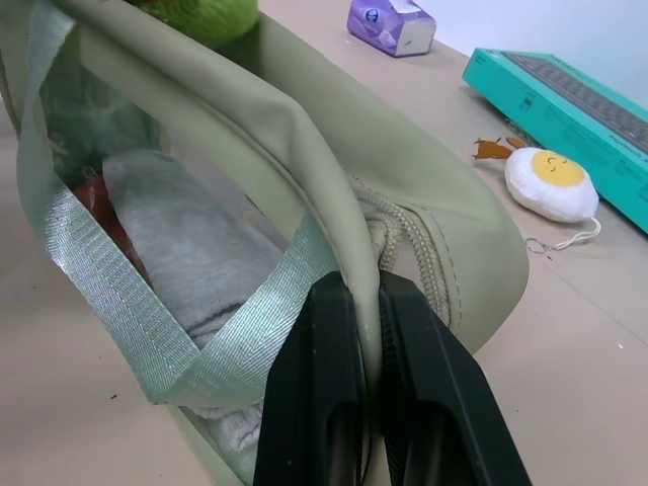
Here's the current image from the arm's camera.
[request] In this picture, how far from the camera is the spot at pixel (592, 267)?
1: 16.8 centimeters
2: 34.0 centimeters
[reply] 2
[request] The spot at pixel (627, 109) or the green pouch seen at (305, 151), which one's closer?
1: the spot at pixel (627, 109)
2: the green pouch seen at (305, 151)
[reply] 2
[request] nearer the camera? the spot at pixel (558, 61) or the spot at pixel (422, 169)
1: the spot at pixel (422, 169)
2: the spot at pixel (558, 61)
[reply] 1
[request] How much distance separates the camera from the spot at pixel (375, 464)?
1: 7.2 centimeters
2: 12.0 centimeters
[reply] 1
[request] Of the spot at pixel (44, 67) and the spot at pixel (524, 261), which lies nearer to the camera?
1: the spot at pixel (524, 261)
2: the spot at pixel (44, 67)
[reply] 1
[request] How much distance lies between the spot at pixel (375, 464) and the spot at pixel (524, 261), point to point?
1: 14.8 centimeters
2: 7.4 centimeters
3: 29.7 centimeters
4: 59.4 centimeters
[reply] 2
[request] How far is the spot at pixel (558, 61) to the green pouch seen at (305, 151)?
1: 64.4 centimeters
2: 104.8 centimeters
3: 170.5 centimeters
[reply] 1
